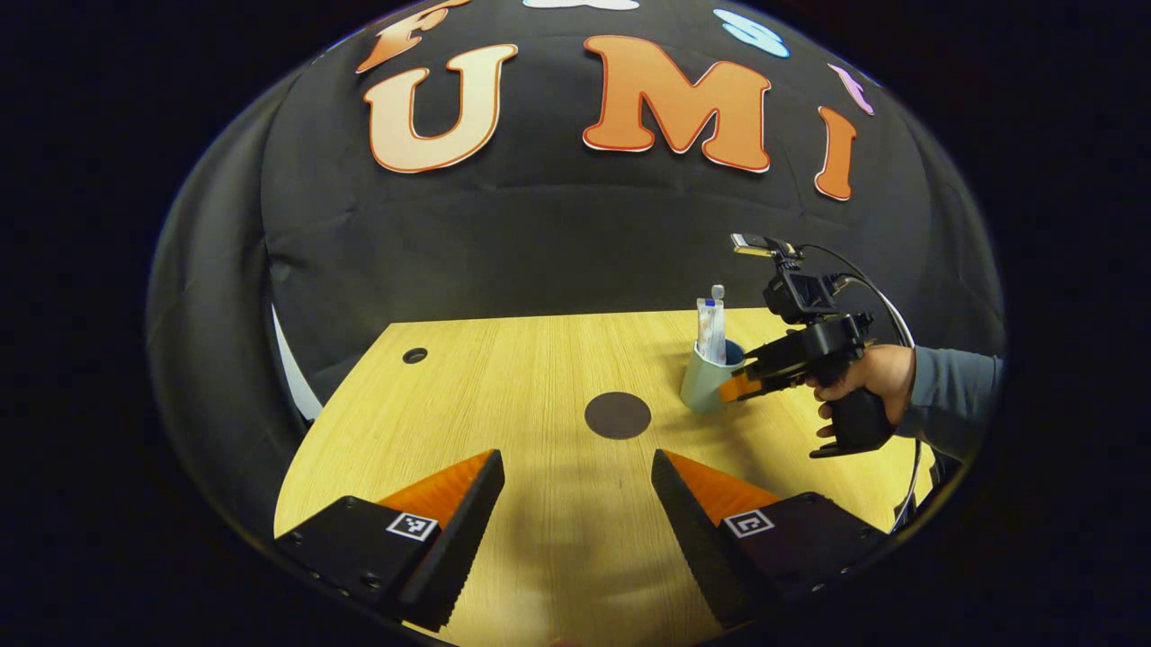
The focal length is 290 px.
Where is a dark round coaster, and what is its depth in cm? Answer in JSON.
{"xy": [617, 414], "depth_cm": 39.2}
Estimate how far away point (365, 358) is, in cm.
50.5
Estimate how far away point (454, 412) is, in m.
0.396
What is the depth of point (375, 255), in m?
0.504
